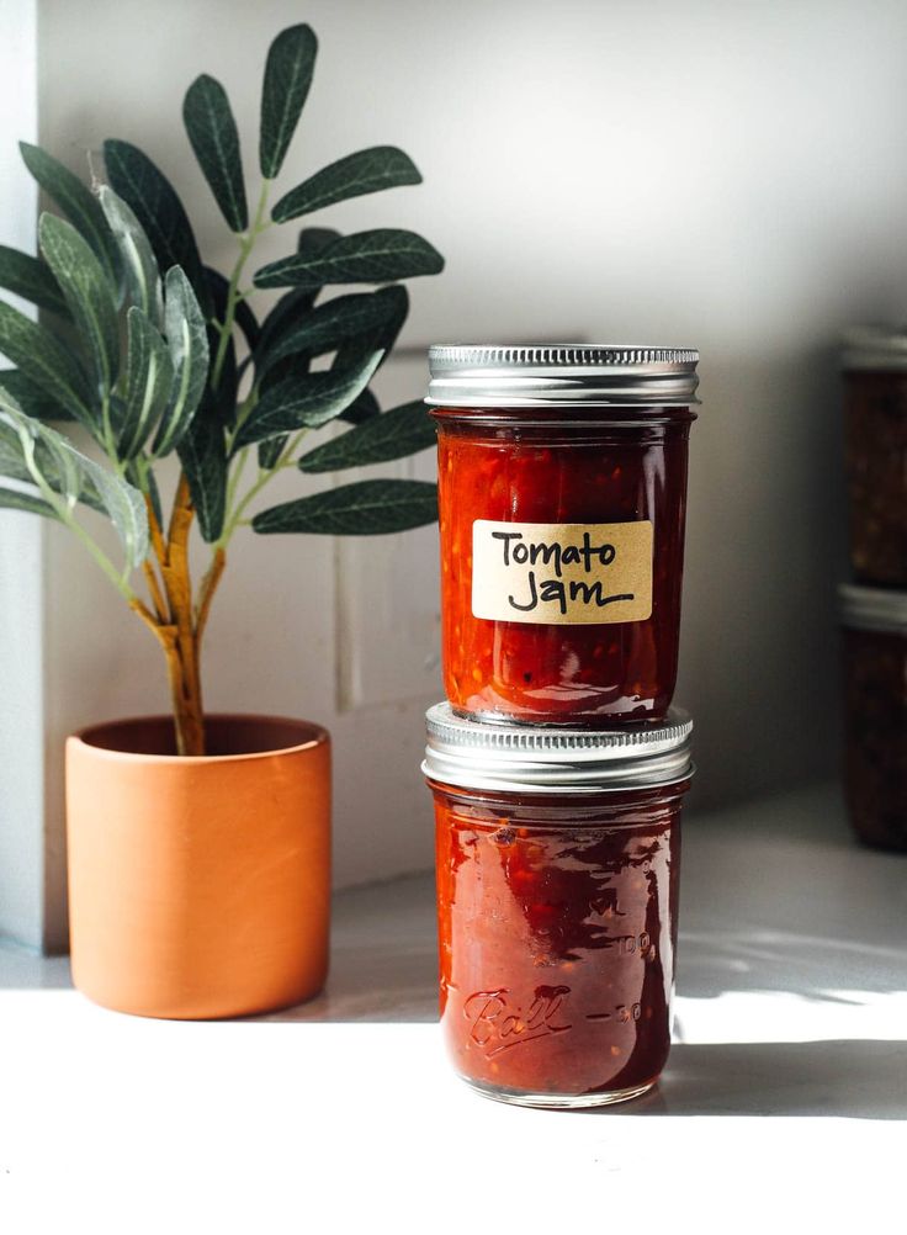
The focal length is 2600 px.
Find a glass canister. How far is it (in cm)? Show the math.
Location: (557, 902)
Endpoints: (553, 729), (561, 1107)
Size in pixels = √((561 - 553)² + (1107 - 729)²) = 378 px
Physical size ≈ 10.0 cm
Depth = focal length · physical size / size in pixels = 2600 · 10.0 / 378 = 68.8 cm
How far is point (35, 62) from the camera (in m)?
0.78
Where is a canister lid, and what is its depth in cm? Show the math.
Location: (562, 376)
Endpoints: (430, 376), (698, 379)
Size in pixels = √((698 - 430)² + (379 - 376)²) = 268 px
Physical size ≈ 6.8 cm
Depth = focal length · physical size / size in pixels = 2600 · 6.8 / 268 = 66.0 cm
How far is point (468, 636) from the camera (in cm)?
68.8
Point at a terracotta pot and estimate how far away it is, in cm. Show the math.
Location: (200, 867)
Endpoints: (192, 1018), (210, 716)
Size in pixels = √((210 - 192)² + (1018 - 716)²) = 303 px
Physical size ≈ 8.8 cm
Depth = focal length · physical size / size in pixels = 2600 · 8.8 / 303 = 75.5 cm
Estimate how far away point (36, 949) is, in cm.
82.3
